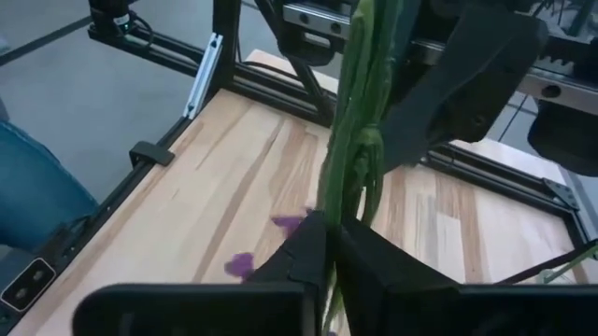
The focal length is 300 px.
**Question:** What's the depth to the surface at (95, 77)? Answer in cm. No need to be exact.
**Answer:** Roughly 165cm.

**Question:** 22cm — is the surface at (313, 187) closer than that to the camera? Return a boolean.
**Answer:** false

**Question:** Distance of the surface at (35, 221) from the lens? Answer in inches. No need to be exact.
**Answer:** About 26in.

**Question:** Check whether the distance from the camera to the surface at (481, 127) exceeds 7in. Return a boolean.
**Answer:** false

